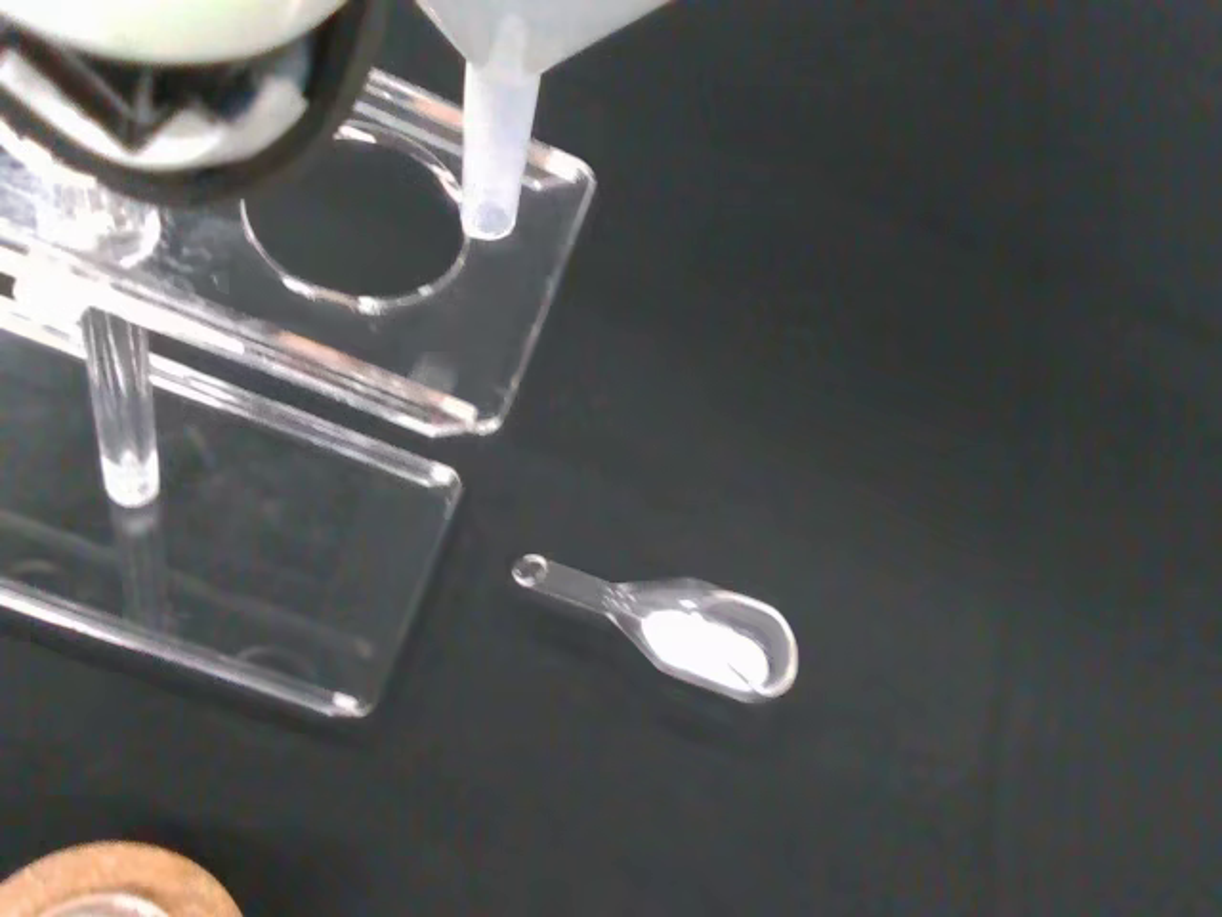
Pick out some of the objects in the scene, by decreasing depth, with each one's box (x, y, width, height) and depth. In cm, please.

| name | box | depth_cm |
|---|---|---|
| clear plastic scoop | [512, 554, 286, 149] | 41.9 |
| clear acrylic stand | [0, 73, 594, 643] | 38.6 |

